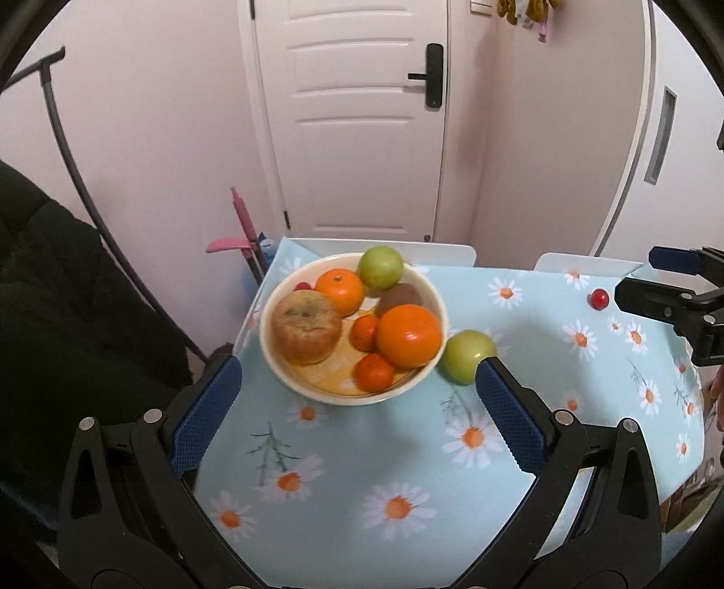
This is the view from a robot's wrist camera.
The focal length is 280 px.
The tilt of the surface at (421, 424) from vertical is 90 degrees.
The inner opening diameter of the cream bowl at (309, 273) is 18 centimetres.
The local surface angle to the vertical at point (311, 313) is 79 degrees.
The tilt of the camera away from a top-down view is 41 degrees.
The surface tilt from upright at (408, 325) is 82 degrees.
